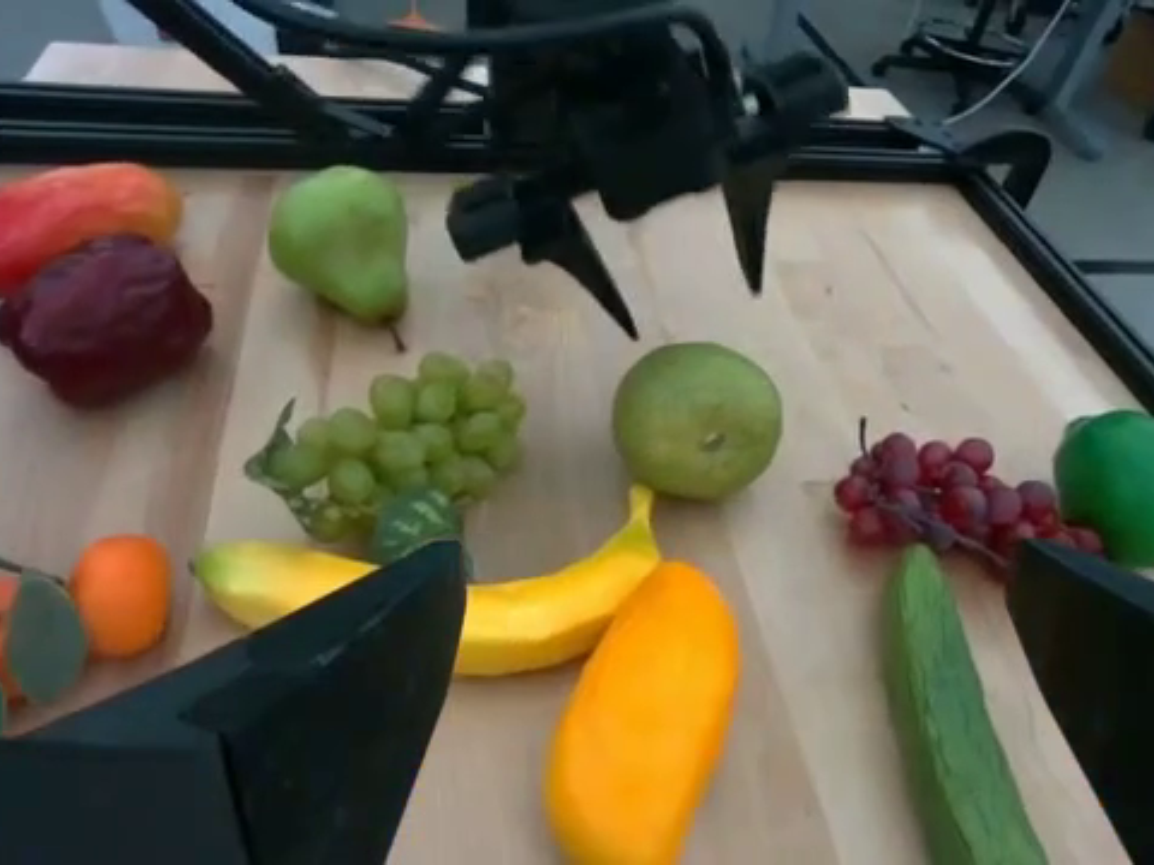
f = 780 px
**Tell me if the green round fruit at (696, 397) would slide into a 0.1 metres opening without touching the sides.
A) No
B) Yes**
B

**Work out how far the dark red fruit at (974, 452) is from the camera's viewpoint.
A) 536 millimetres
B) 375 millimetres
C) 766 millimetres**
B

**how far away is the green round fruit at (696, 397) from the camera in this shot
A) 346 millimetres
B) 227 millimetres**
A

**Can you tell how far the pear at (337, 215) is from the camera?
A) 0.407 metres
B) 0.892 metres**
A

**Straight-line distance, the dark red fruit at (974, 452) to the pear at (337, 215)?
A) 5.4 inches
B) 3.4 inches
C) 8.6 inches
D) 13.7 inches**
D

